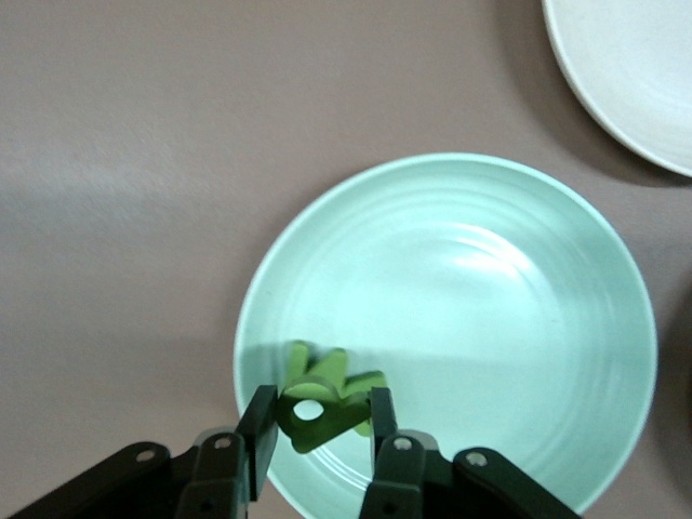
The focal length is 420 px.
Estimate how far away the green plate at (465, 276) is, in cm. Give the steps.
Actual size ~ 18.8 cm
Opposite edges: (269, 253), (656, 370)
Size in pixels = sqrt((656 - 269)**2 + (370 - 253)**2) = 404 px
Depth = focal length * actual size / size in pixels = 420 * 18.8 / 404 = 19.5 cm
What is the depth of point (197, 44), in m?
0.201
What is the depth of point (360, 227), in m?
0.200
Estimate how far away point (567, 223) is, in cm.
19.5
